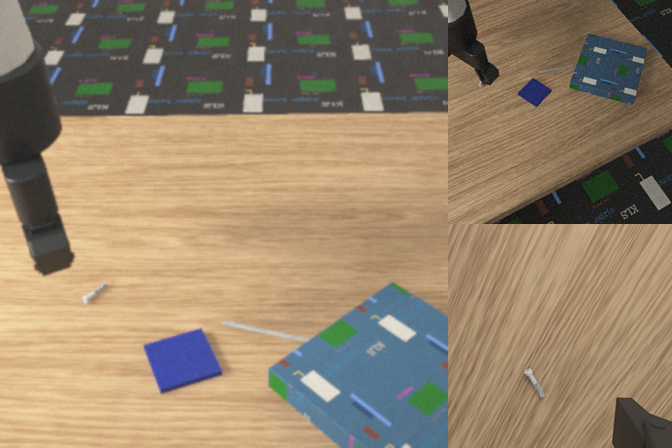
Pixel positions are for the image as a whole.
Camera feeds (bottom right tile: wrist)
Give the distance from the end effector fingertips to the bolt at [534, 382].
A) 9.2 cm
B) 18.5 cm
A
